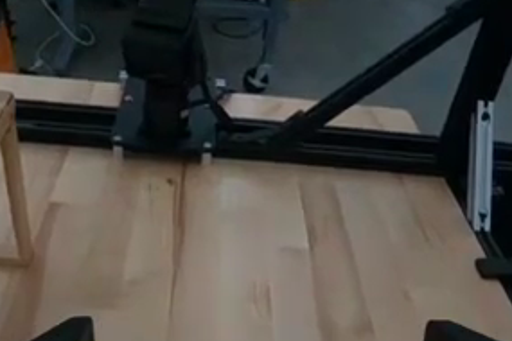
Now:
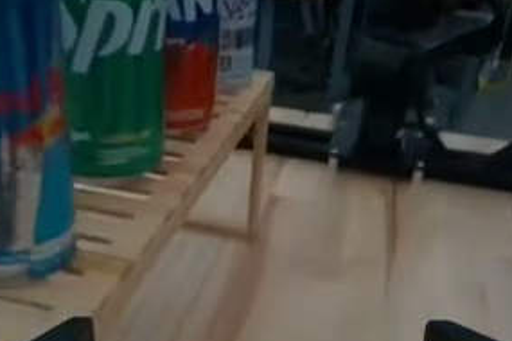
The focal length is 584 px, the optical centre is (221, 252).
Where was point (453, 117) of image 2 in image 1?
[266, 34]
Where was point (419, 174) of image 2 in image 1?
[207, 157]
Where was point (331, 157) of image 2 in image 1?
[115, 145]
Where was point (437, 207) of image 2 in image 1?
[226, 192]
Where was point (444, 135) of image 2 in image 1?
[235, 100]
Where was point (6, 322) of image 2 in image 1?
out of view
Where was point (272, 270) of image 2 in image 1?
[48, 305]
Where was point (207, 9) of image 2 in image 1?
out of view
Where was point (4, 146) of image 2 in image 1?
out of view
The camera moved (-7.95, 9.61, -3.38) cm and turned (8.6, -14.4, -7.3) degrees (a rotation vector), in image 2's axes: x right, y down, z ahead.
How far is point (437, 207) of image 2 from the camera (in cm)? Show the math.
In image 1: (226, 192)
Lens distortion: small
Without the rotation = (226, 192) rotated by (-8.6, 14.4, 7.3) degrees = (378, 290)
Shift in y = 290 - 207 = 83 px
Pixels from centre = 290 - 252 = 38 px
Depth = (focal length · move down - pixels from centre · move ahead) / shift = (584 · 9.61 - 38 · (-3.38)) / 83 = (5612.24 - (-128.44)) / 83 = 5740.68 / 83 = 69.2 cm
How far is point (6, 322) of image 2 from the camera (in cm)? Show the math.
In image 1: out of view, so can't triangulate
Estimated depth ≈ 22.0 cm
